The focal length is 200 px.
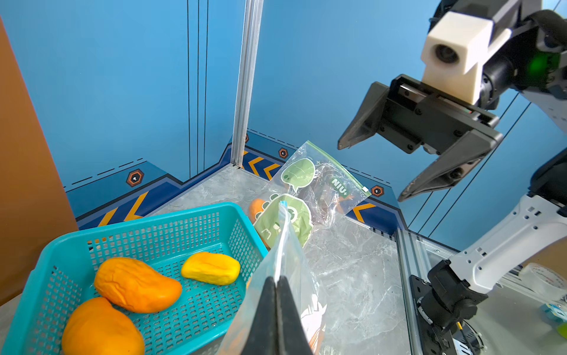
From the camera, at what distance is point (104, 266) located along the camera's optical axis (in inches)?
14.24

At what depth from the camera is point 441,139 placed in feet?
0.67

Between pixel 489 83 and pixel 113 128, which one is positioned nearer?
pixel 489 83

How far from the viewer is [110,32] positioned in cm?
36.5

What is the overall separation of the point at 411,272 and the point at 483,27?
2.141 ft

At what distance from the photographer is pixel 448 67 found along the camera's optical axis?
0.531 feet

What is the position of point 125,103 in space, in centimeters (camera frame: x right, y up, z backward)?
(-33.2, 14.3, -43.3)

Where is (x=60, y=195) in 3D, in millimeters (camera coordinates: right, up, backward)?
(-418, -39, -381)

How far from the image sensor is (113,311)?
323 mm

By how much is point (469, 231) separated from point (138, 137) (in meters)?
1.05

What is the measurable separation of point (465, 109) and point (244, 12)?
0.73m

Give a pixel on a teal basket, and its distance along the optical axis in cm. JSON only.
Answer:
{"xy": [154, 221], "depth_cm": 42.5}

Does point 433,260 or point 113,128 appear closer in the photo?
point 113,128

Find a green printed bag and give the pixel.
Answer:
(294, 212)

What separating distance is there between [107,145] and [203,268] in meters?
0.32

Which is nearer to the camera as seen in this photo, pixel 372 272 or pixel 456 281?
pixel 456 281

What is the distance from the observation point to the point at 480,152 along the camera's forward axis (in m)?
0.17

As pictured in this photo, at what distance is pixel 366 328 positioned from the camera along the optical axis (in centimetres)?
44.0

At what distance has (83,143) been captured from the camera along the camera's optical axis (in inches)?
15.26
